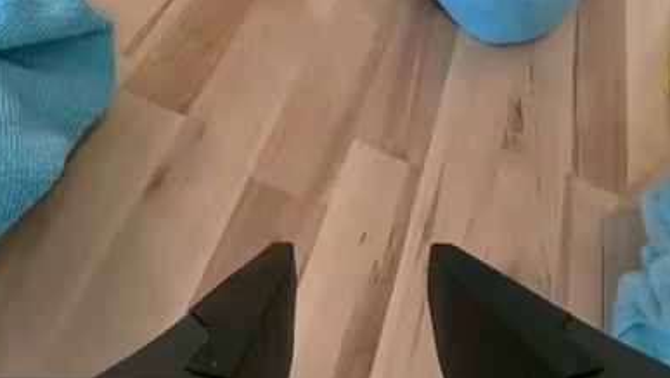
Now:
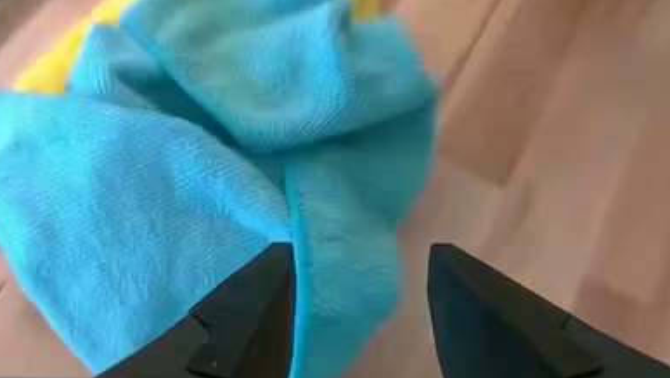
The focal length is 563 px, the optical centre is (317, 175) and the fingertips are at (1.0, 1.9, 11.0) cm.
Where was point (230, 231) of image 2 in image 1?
out of view
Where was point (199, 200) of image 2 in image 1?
out of view
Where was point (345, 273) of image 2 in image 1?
out of view
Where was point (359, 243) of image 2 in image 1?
[16, 130]
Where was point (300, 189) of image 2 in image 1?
out of view
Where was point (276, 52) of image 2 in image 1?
out of view
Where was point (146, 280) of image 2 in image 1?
out of view
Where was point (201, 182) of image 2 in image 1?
out of view
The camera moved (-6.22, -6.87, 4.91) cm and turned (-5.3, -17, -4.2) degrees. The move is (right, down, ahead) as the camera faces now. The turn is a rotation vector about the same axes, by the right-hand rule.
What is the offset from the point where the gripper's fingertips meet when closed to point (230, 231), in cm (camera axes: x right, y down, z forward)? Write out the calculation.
Match in image 1: out of view, so can't triangulate
Estimated depth ≈ 19.2 cm
Right of the camera = (x - centre x) · depth / focal length = (230 - 317) · 19.2 / 563 = -3.0 cm
Down from the camera = (y - centre y) · depth / focal length = (231 - 175) · 19.2 / 563 = 1.9 cm
Offset = (right, down, depth) - fingertips = (-3.0, 1.9, 19.2) - (1.0, 1.9, 11.0) = (-4.0, 0.0, 8.2) cm
Between the fingers? no
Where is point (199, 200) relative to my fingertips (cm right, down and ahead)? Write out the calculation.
Match in image 1: out of view, so can't triangulate
Estimated depth ≈ 19.2 cm
Right of the camera = (x - centre x) · depth / focal length = (199 - 317) · 19.2 / 563 = -4.0 cm
Down from the camera = (y - centre y) · depth / focal length = (200 - 175) · 19.2 / 563 = 0.9 cm
Offset = (right, down, depth) - fingertips = (-4.0, 0.9, 19.2) - (1.0, 1.9, 11.0) = (-5.0, -1.0, 8.2) cm
Between the fingers? no
